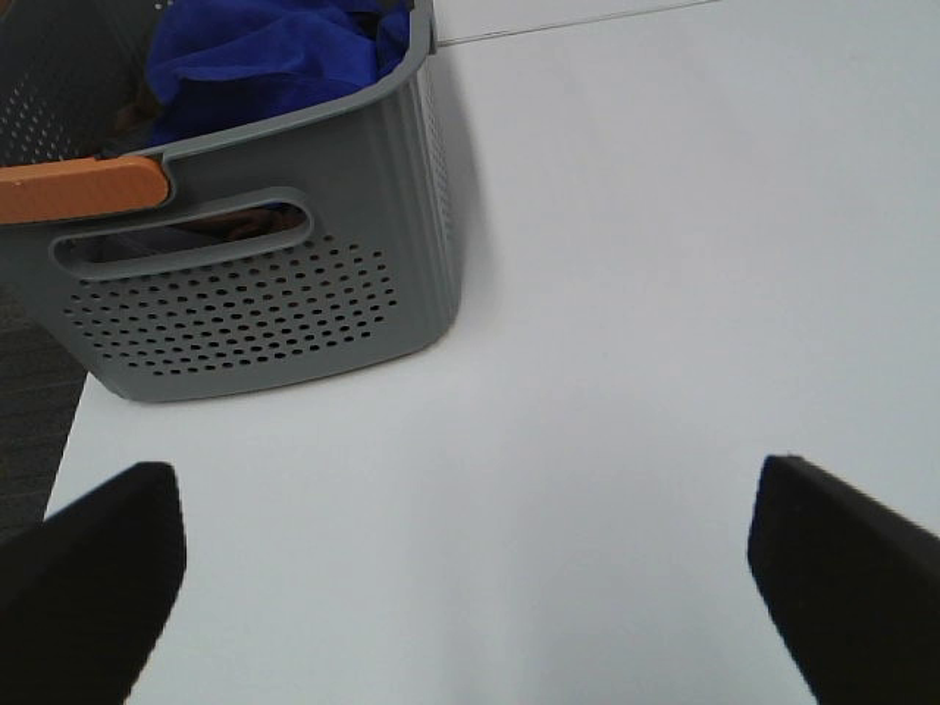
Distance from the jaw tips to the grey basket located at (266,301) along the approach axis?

approx. 260mm

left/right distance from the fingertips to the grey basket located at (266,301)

left 102mm

